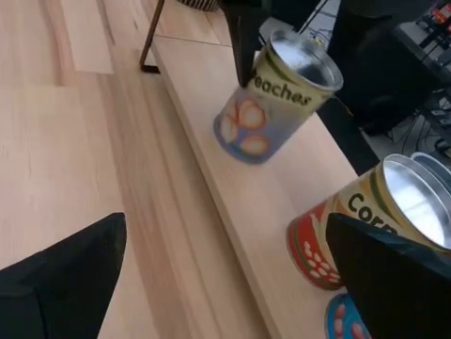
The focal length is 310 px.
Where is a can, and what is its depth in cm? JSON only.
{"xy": [295, 81], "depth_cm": 21.7}
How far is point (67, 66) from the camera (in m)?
0.32
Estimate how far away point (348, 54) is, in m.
0.25
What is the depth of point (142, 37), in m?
0.40
